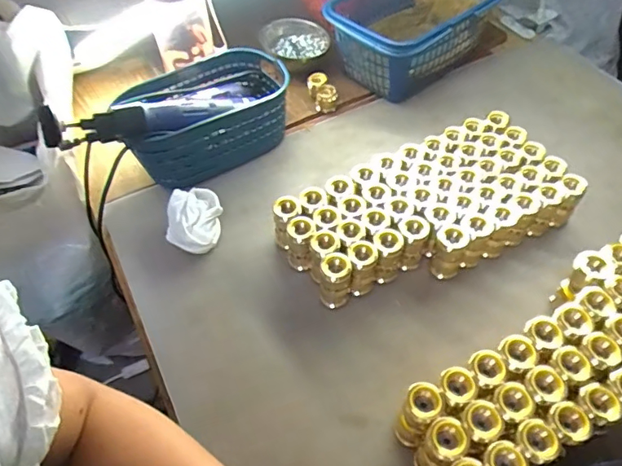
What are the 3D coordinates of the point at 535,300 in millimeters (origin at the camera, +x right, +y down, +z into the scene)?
(248, 74, 546)

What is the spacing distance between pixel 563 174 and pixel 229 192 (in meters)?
0.409

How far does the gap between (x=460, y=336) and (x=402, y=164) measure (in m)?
0.209

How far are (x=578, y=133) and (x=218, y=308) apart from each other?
0.547m

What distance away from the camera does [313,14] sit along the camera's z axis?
850 millimetres

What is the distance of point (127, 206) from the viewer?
25.41 inches

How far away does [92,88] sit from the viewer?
0.809 meters

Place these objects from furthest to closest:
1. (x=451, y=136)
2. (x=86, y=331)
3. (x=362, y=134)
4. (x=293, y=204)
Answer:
(x=86, y=331) > (x=362, y=134) > (x=451, y=136) > (x=293, y=204)

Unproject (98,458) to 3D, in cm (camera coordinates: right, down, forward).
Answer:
(-13.9, 14.7, 32.4)

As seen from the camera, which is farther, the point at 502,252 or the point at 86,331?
the point at 86,331

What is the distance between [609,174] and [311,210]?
39.9cm

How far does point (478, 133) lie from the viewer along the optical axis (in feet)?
2.051

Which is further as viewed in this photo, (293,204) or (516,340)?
(293,204)

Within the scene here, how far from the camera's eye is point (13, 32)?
2.315 ft

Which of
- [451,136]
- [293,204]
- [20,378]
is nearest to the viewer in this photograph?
[20,378]

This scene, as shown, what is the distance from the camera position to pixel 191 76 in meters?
0.681

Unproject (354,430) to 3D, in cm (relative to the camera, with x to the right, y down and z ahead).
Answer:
(4.0, 18.3, 45.8)

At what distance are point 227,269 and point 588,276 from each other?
0.379m

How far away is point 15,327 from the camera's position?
292 mm

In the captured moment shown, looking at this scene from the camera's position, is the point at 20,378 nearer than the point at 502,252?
Yes

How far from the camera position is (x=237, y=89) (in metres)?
0.705

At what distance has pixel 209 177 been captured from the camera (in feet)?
2.165

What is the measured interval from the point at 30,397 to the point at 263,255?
32.6cm
